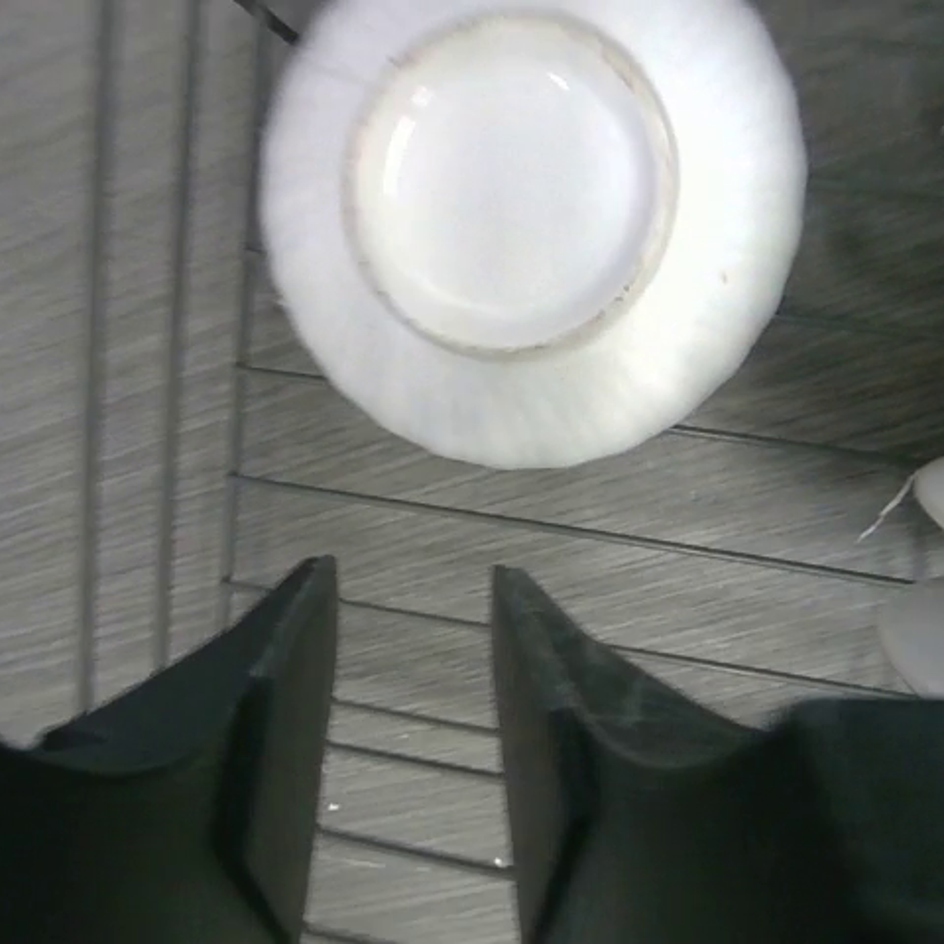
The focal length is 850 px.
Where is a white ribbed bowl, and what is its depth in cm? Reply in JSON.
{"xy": [531, 217], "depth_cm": 14.0}
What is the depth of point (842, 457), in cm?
22.6
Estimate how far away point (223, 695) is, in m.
0.087
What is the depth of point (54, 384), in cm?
25.9
